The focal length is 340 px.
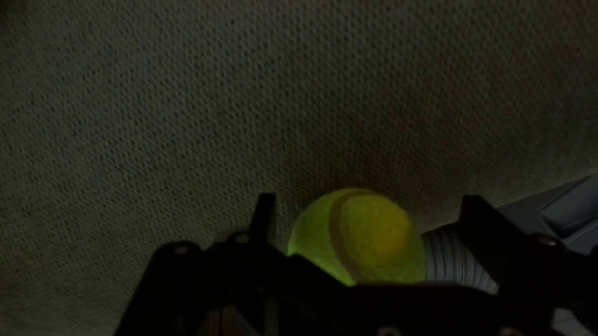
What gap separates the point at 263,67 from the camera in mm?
144

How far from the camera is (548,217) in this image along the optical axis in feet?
1.35

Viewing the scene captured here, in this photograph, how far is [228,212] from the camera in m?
0.18

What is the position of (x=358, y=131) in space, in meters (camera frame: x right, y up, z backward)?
(0.026, 0.017, -0.157)

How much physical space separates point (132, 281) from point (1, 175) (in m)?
0.09

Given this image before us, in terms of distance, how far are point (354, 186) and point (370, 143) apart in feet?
0.09

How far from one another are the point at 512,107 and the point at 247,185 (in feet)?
0.42

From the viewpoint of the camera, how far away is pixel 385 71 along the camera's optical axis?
0.14 meters

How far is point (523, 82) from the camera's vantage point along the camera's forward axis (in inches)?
5.97

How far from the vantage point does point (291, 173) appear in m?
0.17

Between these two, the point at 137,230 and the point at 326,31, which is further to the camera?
the point at 137,230

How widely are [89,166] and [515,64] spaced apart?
7.75 inches

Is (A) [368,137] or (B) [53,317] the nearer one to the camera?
(A) [368,137]

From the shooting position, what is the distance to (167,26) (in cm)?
14.3

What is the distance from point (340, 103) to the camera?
0.15 metres

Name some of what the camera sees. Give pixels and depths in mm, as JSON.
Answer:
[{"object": "yellow-green tennis ball", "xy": [360, 238], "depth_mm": 141}]

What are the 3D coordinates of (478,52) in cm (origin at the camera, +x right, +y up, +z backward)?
(7.5, 4.9, -14.4)
